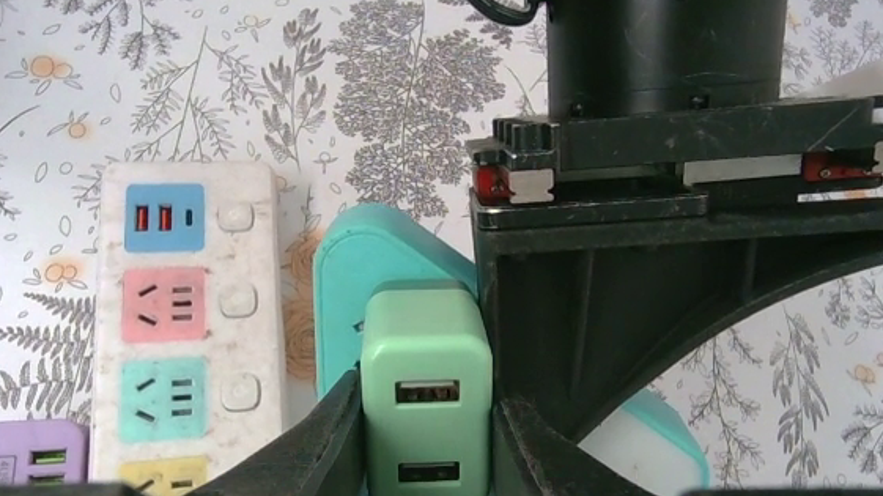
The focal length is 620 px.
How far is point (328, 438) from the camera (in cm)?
10.2
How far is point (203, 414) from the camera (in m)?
0.259
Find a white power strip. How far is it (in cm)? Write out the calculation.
Location: (189, 383)
Opposite edges: (97, 327), (282, 336)
Span in the image = √((282 − 97)² + (336 − 327)²) = 185 px
Actual span ≈ 7.7 cm
Depth = focal length × actual span ÷ span in the image = 620 × 7.7 ÷ 185 = 25.8 cm
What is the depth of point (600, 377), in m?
0.157
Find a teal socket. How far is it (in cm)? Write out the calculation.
Location: (164, 407)
Opposite edges: (120, 402), (205, 399)
Span in the image = √((205 − 120)² + (402 − 399)²) = 85 px
Actual span ≈ 3.4 cm
Depth = focal length × actual span ÷ span in the image = 620 × 3.4 ÷ 85 = 24.8 cm
